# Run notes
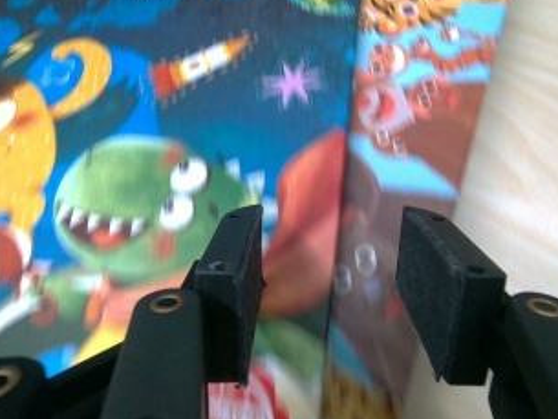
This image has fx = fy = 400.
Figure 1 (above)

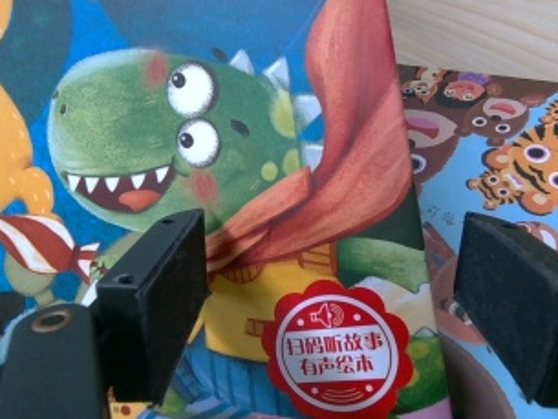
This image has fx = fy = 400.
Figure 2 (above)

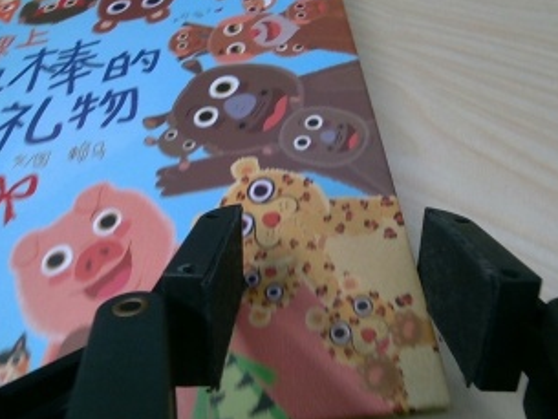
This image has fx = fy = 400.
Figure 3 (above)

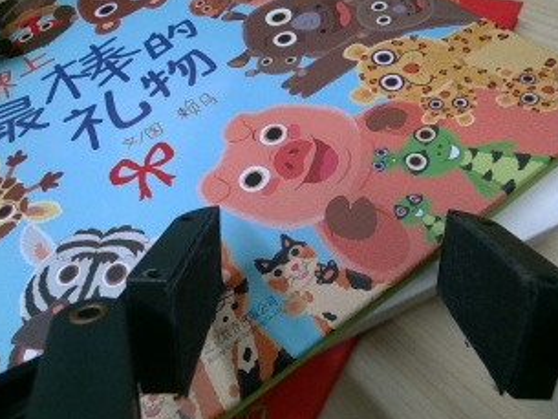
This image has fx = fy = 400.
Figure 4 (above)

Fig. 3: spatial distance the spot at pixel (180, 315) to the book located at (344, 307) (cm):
5
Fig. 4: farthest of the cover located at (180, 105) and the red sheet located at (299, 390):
cover
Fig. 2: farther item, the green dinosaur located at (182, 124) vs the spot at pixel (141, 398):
green dinosaur located at (182, 124)
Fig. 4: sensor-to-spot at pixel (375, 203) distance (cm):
10
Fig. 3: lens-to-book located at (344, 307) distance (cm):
10
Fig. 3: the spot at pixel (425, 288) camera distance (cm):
10
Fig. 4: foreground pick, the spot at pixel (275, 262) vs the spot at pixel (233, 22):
spot at pixel (275, 262)
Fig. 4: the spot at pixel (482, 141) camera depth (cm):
11
